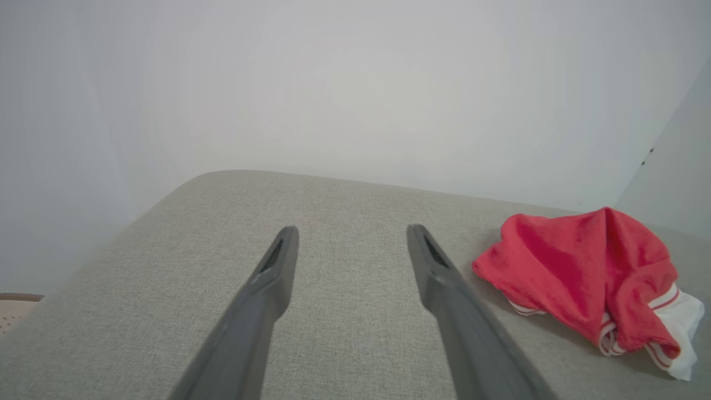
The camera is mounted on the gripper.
The segment joining the garment at pixel (582, 267) and the point at (410, 168) has a length of 0.456 m.
Out of the garment at pixel (582, 267) and the point at (410, 168), closest to the camera is the garment at pixel (582, 267).
Straight-line distance, the point at (71, 298) to the point at (272, 123): 0.453 m.
Of the point at (71, 298) and the point at (119, 185), the more distant from the viewpoint is the point at (119, 185).
The camera depth at the point at (84, 294) is 0.258 m.
Measured from the camera, the point at (445, 16) is 0.511 m away.
